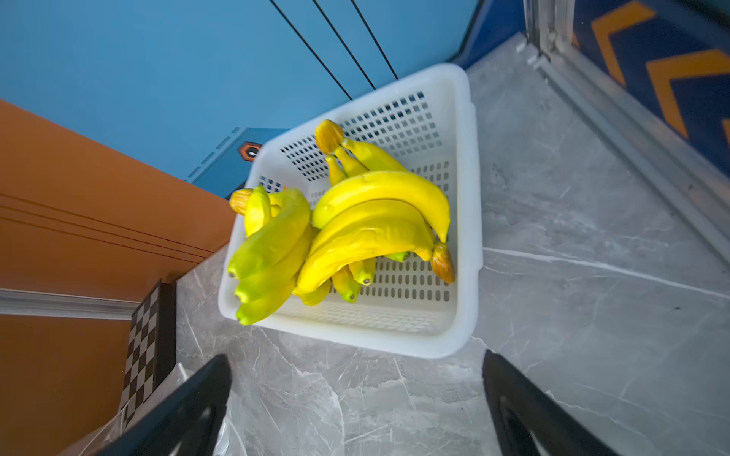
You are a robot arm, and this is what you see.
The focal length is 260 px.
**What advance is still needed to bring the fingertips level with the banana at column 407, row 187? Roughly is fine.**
19 centimeters ahead.

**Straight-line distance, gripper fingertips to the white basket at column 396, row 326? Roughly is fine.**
15 centimeters, roughly.

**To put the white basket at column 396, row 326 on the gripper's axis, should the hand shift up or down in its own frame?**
Move down.

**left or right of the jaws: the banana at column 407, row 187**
For the banana at column 407, row 187, it's right.

